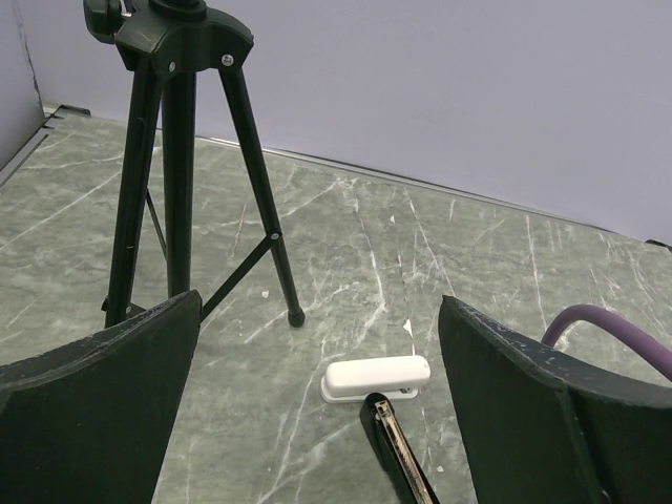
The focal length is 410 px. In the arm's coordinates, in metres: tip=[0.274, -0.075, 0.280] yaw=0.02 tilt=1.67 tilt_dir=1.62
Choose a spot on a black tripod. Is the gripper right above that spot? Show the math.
Black tripod: at (173, 158)
Spot straight below the gripper: (232, 502)
Offset right in the picture ≈ -0.086 m
Offset up in the picture ≈ 0.126 m
Picture right, in the arm's axes = (cos(yaw), sin(yaw)) = (cos(0.02), sin(0.02)) = (1.000, 0.020)
Picture up, in the arm's axes = (-sin(yaw), cos(yaw)) = (-0.020, 1.000)
Move = offset right × picture right + offset up × picture up = -0.086 × (1.000, 0.020) + 0.126 × (-0.020, 1.000) = (-0.089, 0.124) m
New position = tip + move = (0.274, -0.075) + (-0.089, 0.124) = (0.185, 0.049) m
Length of the move = √((-0.089)² + 0.124²) = 0.153 m
Lined up (within 0.02 m)? 0.153 ≥ 0.02, so no
